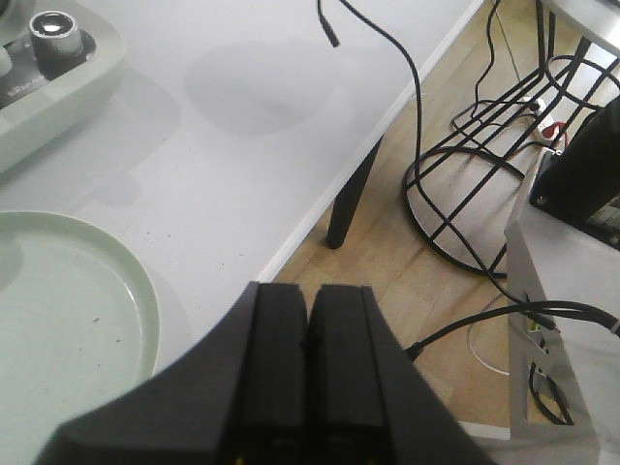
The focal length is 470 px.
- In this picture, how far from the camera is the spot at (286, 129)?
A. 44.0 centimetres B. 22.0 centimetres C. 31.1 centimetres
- A
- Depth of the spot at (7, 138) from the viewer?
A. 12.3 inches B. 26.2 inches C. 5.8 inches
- A
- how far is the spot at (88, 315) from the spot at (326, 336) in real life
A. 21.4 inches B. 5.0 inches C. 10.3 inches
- C
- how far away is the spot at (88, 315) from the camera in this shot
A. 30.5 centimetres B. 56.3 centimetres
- A
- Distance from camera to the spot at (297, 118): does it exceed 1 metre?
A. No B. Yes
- A
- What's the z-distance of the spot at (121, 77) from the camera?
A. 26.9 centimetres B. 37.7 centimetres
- B
